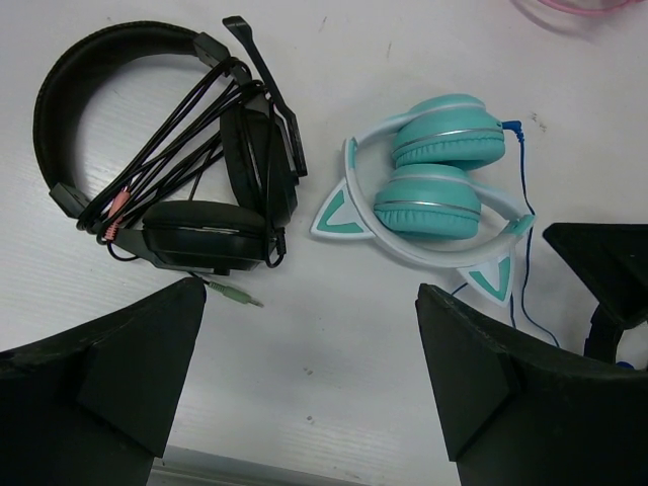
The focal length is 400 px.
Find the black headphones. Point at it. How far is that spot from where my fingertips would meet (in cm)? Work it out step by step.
Where the fingertips would meet: pixel (307, 291), depth ≈ 14.9 cm
Black headphones: pixel (204, 237), depth ≈ 24.9 cm
Forward = object depth - fingertip depth = 24.9 - 14.9 = 10.0 cm
Right of the fingertips ≈ -6.9 cm
Down from the fingertips ≈ -2.2 cm
Distance = √(forward² + right² + down²) = √(10.0² + (-6.9)² + (-2.2)²) = 12.3 cm
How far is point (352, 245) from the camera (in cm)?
34.9
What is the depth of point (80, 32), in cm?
29.4
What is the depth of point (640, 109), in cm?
44.3
